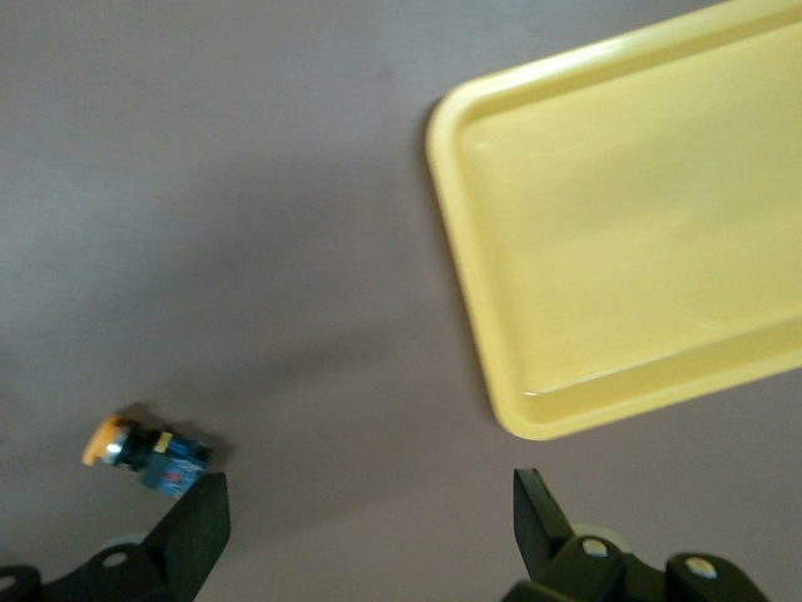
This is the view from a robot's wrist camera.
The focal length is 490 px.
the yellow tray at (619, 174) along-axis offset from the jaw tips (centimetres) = 18.7
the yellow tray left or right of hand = right
